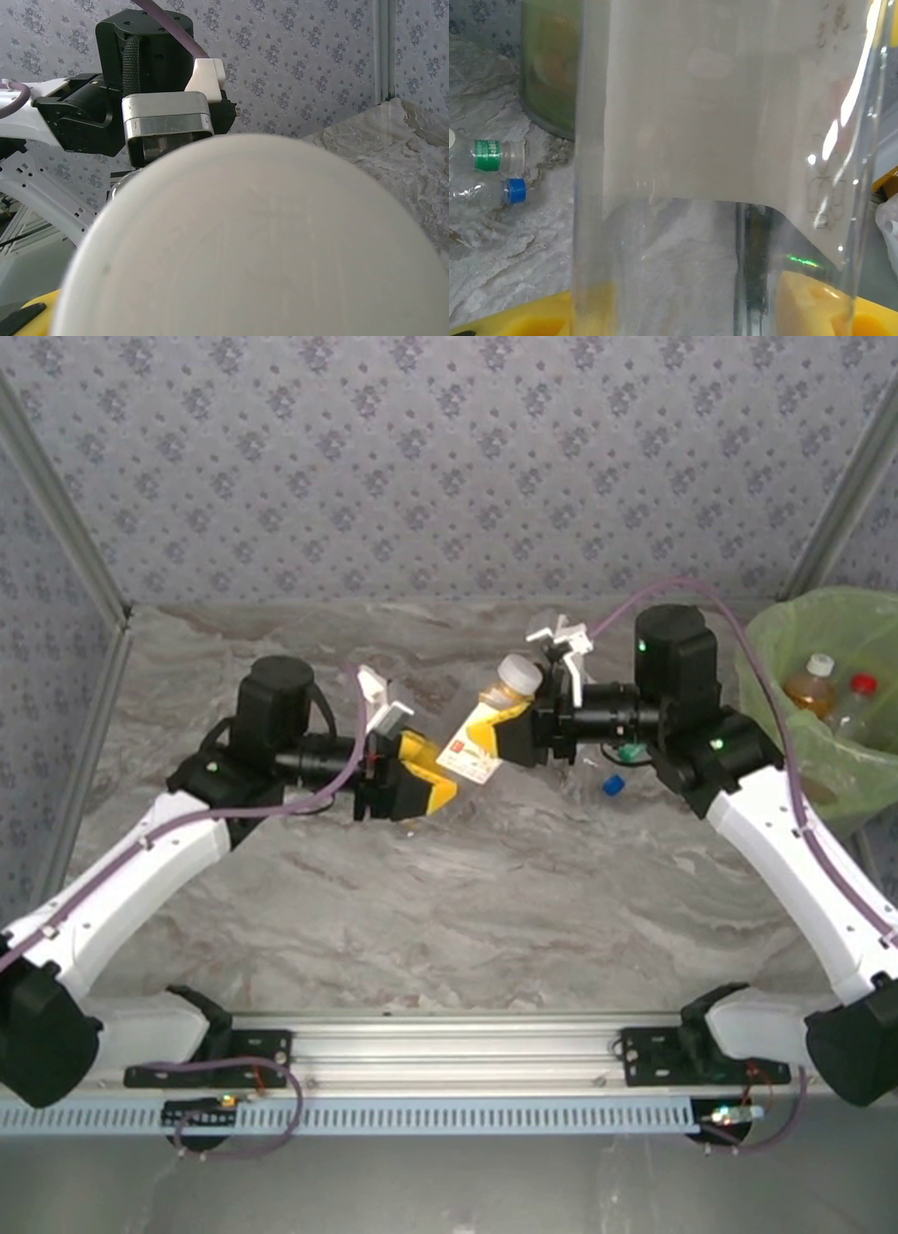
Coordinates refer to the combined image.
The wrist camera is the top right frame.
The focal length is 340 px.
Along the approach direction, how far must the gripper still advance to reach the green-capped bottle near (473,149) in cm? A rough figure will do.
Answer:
around 30 cm
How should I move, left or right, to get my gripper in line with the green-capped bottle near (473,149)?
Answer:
left
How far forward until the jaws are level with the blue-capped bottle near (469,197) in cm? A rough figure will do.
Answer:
around 27 cm
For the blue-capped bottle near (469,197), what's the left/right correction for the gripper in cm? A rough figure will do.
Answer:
left: 26 cm
